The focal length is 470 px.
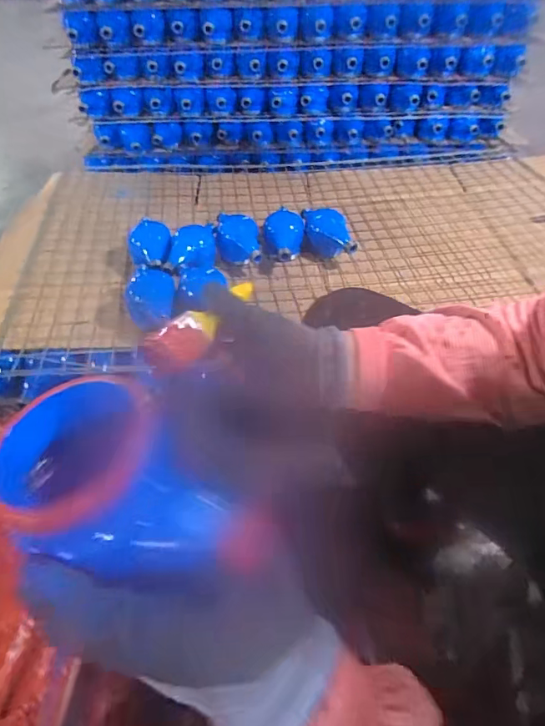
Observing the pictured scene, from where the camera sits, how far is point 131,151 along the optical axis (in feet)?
3.83

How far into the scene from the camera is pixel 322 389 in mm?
403

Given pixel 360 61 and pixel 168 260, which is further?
pixel 360 61

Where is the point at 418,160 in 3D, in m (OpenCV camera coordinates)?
(0.399, -0.570, 1.173)

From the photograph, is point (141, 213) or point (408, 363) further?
point (141, 213)

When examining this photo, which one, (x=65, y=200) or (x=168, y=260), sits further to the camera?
(x=65, y=200)

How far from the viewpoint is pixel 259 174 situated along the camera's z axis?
3.632 ft

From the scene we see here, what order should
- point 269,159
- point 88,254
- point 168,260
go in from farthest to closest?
point 269,159 → point 88,254 → point 168,260

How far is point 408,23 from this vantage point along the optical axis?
914 mm

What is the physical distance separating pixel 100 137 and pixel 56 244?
435 millimetres

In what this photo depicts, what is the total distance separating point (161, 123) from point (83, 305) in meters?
0.61

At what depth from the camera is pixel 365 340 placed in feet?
1.31

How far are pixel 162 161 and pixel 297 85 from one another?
42.2 centimetres

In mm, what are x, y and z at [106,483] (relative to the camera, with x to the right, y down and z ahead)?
(-75, 48, 230)

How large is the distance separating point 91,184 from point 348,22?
28.33 inches

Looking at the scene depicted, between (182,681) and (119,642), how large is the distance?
0.03 meters

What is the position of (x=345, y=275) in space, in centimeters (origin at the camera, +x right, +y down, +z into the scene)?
(14.3, -18.7, 88.6)

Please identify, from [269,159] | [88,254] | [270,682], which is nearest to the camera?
[270,682]

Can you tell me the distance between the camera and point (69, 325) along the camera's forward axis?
0.80 metres

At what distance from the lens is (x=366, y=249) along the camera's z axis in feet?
3.05

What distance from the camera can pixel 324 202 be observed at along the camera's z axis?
3.459ft

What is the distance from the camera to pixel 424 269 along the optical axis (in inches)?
34.68

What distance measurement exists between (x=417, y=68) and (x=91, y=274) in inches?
34.84
